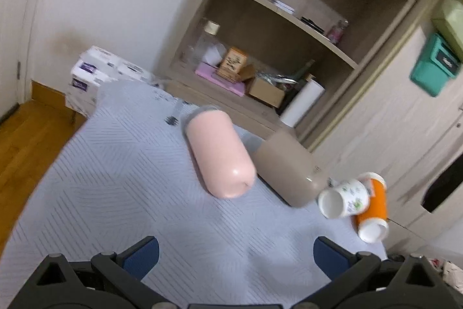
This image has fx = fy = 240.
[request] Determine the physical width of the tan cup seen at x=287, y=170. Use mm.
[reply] 74 mm
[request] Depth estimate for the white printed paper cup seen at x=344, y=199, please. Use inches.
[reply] 14.4 in
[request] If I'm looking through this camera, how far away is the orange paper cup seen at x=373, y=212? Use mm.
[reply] 406 mm
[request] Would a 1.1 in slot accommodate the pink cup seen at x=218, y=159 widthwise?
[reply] no
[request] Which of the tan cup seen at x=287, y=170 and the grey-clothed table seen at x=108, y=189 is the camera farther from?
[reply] the tan cup
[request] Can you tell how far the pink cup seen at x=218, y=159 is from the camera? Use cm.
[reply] 26.8 cm
